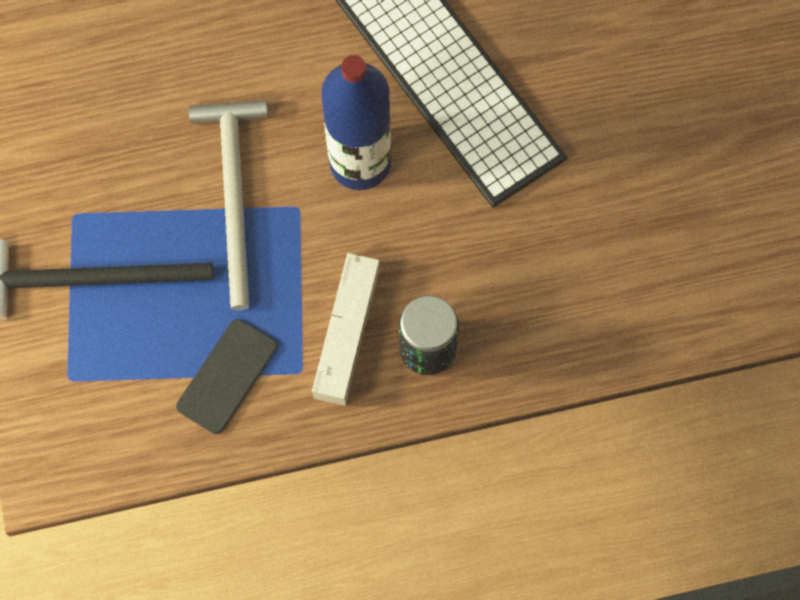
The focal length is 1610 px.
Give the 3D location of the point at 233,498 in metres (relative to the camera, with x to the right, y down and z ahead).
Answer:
(-0.315, 0.375, 3.050)

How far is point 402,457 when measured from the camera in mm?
3073

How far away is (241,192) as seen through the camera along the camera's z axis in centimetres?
226.7

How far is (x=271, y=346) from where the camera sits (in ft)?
7.244

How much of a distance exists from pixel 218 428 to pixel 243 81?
0.516m

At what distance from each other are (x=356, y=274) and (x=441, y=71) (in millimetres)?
338

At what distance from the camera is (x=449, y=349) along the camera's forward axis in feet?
6.931

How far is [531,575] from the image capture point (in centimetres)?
300.5

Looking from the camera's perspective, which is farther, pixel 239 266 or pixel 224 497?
pixel 224 497

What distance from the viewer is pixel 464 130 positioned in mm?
2294

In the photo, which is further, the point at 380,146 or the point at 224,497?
the point at 224,497

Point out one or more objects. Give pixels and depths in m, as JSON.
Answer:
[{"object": "hammer", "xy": [232, 184], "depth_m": 2.261}, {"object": "jar", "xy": [428, 335], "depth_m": 2.088}]

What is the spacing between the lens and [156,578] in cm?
300.6

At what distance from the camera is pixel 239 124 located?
2316mm

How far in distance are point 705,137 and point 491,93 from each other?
1.024 feet

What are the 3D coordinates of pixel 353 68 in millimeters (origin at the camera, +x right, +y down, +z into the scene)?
(-58, -287, 2001)

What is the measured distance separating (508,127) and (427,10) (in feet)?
0.710

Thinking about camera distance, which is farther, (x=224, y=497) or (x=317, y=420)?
(x=224, y=497)
